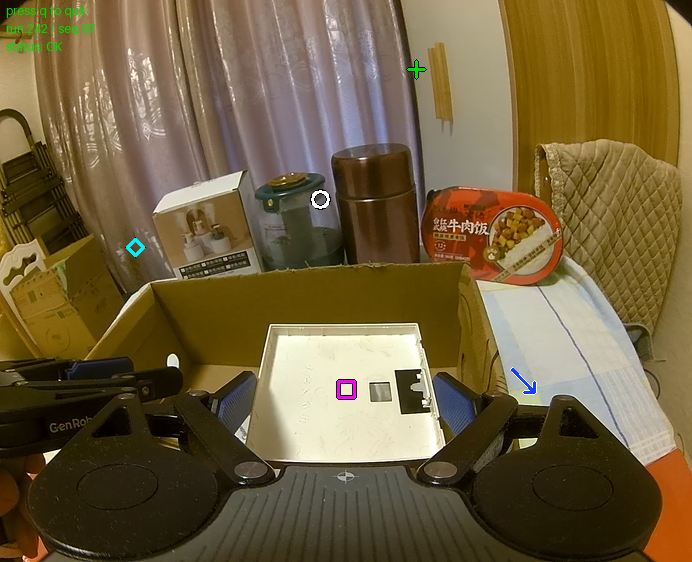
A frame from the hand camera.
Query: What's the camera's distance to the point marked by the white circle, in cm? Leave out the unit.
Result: 42.7
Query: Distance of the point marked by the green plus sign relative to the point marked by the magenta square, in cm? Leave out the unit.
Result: 116.6
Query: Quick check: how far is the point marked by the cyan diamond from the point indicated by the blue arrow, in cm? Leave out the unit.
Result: 178.7
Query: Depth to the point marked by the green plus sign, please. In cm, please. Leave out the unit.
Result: 90.6
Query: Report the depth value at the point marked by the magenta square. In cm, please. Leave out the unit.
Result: 14.4
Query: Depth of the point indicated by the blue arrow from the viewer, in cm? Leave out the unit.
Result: 27.7
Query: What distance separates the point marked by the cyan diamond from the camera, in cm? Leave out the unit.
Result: 144.5
